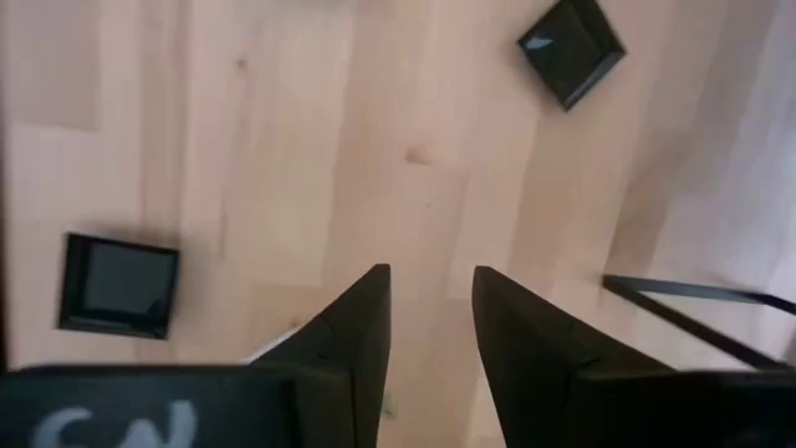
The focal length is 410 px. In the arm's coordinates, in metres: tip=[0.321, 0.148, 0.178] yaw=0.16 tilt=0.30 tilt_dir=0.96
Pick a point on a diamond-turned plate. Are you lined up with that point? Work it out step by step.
Diamond-turned plate: pixel (571, 51)
Spot straight below the gripper: (359, 213)
Error right in the image ≈ 0.148 m
Error up in the image ≈ 0.112 m
Image right, in the arm's axes = (cos(yaw), sin(yaw)) = (cos(0.16), sin(0.16)) = (0.987, 0.159)
Image up, in the arm's axes = (-sin(yaw), cos(yaw)) = (-0.159, 0.987)
Move = error right × image right + error up × image up = 0.148 × (0.987, 0.159) + 0.112 × (-0.159, 0.987) = (0.128, 0.134) m
Goal = tip + move = (0.321, 0.148) + (0.128, 0.134) = (0.449, 0.282) m
Distance to move = √(0.128² + 0.134²) = 0.185 m
Lined up (within 0.02 m)? 0.185 ≥ 0.02, so no
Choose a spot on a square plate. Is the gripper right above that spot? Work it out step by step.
Square plate: pixel (118, 286)
Spot straight below the gripper: (359, 213)
Error right in the image ≈ -0.154 m
Error up in the image ≈ -0.042 m
Image right, in the arm's axes = (cos(yaw), sin(yaw)) = (cos(0.16), sin(0.16)) = (0.987, 0.159)
Image up, in the arm's axes = (-sin(yaw), cos(yaw)) = (-0.159, 0.987)
Move = error right × image right + error up × image up = -0.154 × (0.987, 0.159) + (-0.042) × (-0.159, 0.987) = (-0.145, -0.066) m
Goal = tip + move = (0.321, 0.148) + (-0.145, -0.066) = (0.176, 0.082) m
Distance to move = √((-0.145)² + (-0.066)²) = 0.159 m
Lined up (within 0.02 m)? 0.159 ≥ 0.02, so no
